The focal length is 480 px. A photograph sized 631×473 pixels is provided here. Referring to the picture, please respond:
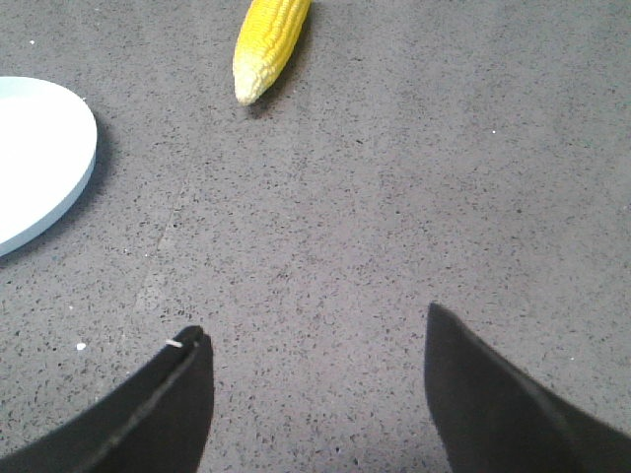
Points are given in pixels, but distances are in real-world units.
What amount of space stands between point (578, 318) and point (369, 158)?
173 mm

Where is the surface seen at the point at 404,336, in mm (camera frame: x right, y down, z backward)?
(52, 63, -276)

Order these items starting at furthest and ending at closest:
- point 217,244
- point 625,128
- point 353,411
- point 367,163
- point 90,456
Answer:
1. point 625,128
2. point 367,163
3. point 217,244
4. point 353,411
5. point 90,456

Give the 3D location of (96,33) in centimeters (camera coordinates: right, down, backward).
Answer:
(-20.6, -18.3, -46.8)

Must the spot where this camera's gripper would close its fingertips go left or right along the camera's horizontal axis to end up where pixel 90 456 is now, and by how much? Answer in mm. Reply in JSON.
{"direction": "left", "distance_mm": 33}

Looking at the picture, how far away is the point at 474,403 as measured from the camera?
0.088 meters

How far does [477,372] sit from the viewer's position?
87 mm

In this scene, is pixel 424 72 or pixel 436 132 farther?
pixel 424 72

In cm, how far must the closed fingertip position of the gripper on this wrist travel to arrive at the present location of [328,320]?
16.7

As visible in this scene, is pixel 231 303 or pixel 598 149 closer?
pixel 231 303

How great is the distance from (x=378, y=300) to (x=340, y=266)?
0.105 ft

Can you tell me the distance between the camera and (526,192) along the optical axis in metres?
0.343

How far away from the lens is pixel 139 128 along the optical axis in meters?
0.384

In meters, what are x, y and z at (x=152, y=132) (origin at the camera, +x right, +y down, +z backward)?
(-0.125, -0.072, -0.381)

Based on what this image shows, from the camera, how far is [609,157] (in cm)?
36.5

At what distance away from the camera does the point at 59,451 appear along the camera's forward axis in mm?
67

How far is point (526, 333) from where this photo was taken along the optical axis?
0.911 ft

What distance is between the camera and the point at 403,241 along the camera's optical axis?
317 millimetres

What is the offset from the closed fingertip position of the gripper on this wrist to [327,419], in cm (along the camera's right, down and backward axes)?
(0.5, 6.7, -13.2)

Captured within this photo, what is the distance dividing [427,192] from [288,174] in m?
0.100

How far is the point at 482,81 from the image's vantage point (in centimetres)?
42.2

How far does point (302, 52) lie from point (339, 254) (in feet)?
0.746

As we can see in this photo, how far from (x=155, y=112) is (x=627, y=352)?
0.364 metres

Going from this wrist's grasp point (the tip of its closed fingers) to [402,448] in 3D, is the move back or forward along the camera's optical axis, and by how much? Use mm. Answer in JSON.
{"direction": "forward", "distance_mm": 124}

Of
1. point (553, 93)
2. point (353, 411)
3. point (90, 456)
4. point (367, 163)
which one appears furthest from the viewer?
point (553, 93)

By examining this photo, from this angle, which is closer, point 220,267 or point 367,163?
point 220,267

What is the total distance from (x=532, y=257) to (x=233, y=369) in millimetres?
197
